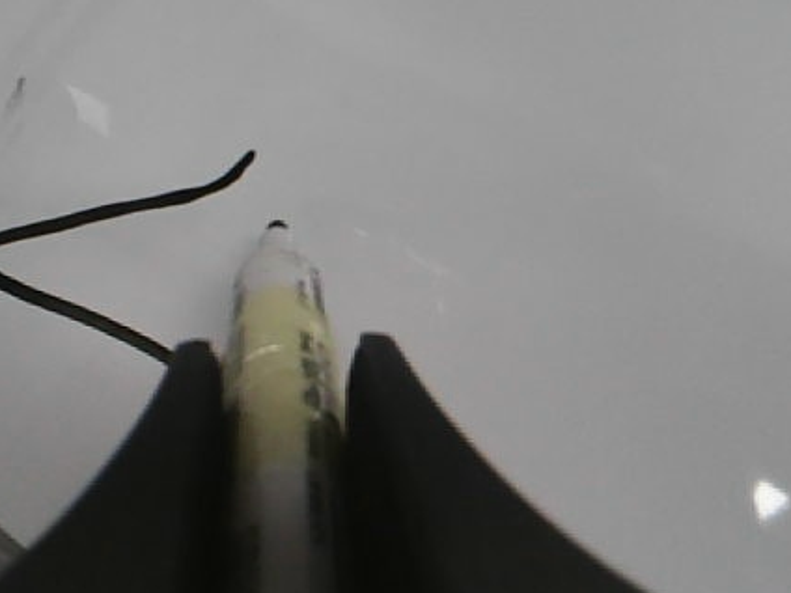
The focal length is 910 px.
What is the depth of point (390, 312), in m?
0.198
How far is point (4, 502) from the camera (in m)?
0.223
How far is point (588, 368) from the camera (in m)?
0.185
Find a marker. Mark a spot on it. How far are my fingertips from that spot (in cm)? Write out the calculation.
Where the fingertips would meet: pixel (292, 411), depth ~ 11.7 cm
Marker: pixel (280, 372), depth ~ 10.6 cm
Ahead = object depth - fingertip depth = 10.6 - 11.7 = -1.1 cm
Right of the fingertips ~ -0.1 cm
Down from the fingertips ~ -0.8 cm
Distance = sqrt(ahead**2 + right**2 + down**2) = sqrt((-1.1)**2 + (-0.1)**2 + (-0.8)**2) = 1.4 cm
